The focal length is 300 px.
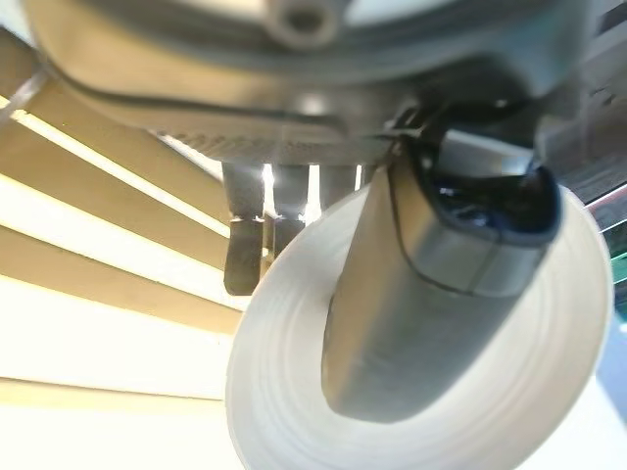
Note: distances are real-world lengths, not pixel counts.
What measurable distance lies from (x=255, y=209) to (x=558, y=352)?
0.163 metres

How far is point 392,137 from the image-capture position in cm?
6.6

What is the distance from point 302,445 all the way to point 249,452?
2.8 cm

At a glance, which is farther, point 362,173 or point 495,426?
point 495,426

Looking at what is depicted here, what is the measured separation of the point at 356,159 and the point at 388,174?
0.057 ft

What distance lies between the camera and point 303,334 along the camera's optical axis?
121mm

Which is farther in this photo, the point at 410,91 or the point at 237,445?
the point at 237,445

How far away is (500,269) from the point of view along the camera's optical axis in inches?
2.13

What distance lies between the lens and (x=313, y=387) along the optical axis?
0.131 meters

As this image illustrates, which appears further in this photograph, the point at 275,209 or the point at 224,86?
the point at 275,209

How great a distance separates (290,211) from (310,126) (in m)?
0.069

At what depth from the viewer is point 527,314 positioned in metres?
0.148

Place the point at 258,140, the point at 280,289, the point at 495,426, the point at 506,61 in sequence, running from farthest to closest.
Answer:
the point at 495,426 → the point at 280,289 → the point at 258,140 → the point at 506,61

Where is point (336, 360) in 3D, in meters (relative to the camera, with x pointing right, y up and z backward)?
(0.003, -0.035, -0.094)

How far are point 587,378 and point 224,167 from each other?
7.65 inches

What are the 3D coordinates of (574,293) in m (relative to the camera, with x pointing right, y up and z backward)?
(0.115, -0.021, -0.140)

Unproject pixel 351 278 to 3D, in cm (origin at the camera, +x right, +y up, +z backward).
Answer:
(0.7, -0.8, -8.0)

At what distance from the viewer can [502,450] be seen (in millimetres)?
157

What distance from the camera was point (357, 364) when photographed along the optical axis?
85 mm

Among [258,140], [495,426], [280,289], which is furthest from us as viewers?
[495,426]

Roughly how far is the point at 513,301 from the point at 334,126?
5.1cm

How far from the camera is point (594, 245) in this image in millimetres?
127

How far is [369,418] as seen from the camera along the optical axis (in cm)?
10.1
